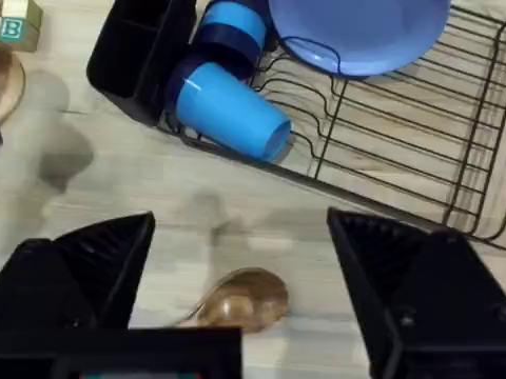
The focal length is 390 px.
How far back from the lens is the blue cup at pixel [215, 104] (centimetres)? About 37.7 centimetres.
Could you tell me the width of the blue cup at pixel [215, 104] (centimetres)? About 6.2 centimetres.
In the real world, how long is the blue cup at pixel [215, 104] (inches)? About 5.2 inches.
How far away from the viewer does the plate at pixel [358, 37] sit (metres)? About 0.431 metres.
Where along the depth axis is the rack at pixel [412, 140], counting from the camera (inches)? About 18.6 inches.
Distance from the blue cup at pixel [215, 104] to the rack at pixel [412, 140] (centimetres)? About 25.5 centimetres.
